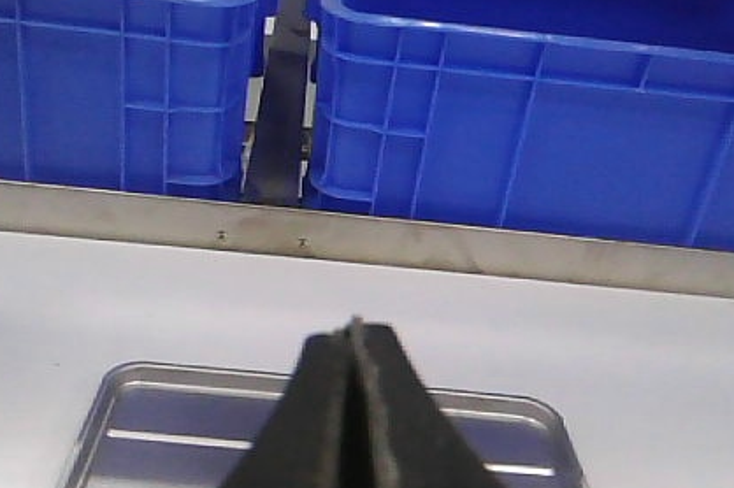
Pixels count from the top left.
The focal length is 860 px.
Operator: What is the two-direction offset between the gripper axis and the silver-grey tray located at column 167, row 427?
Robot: 86 mm left and 199 mm down
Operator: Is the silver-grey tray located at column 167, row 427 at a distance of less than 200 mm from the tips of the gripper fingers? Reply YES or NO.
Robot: NO
